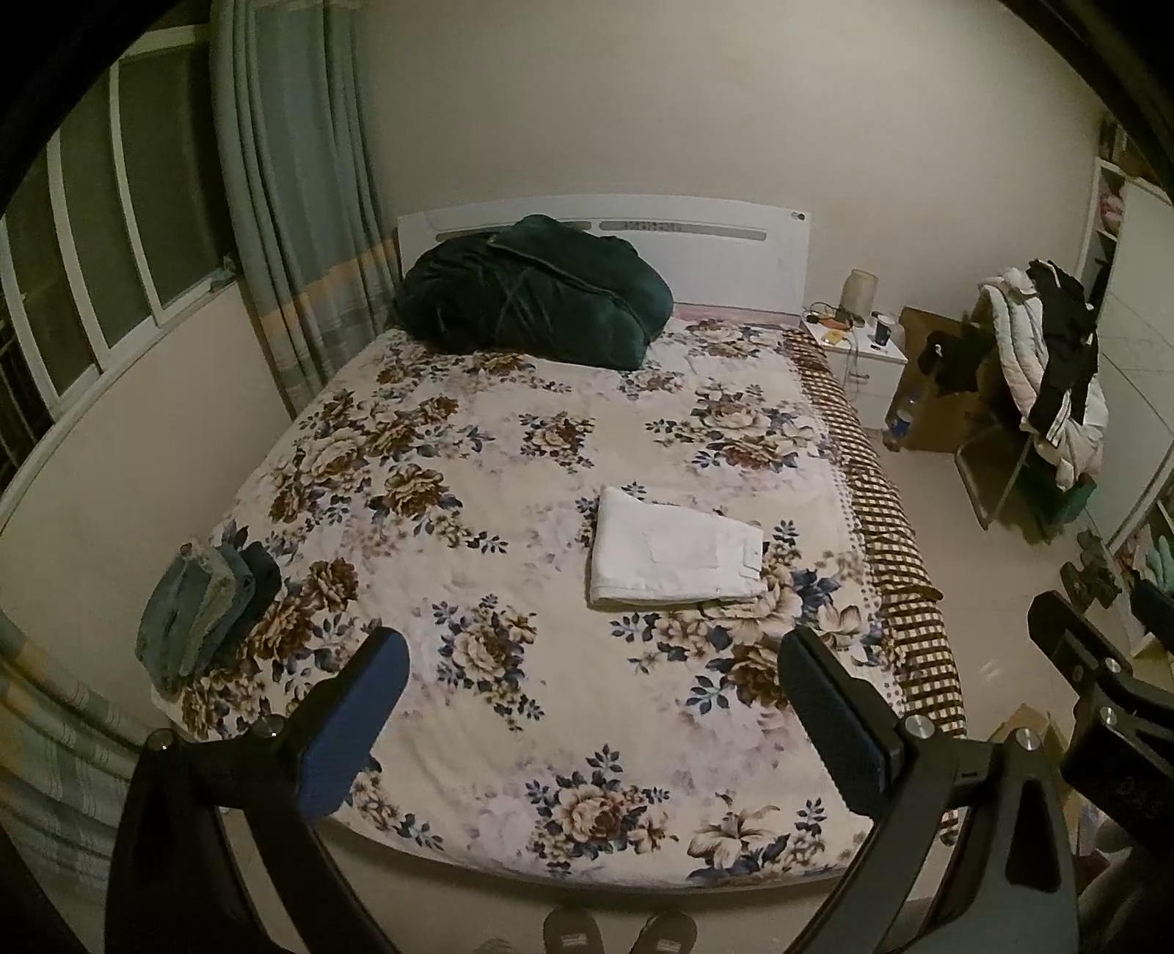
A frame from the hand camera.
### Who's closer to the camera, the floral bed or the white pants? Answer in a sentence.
The nearer to the camera, of the floral bed and the white pants, is the floral bed.

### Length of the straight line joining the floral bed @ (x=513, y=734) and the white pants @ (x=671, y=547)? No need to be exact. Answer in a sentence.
The floral bed and the white pants are 41cm apart.

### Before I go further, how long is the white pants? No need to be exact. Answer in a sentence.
The maximum extent of the white pants is roughly 30cm.

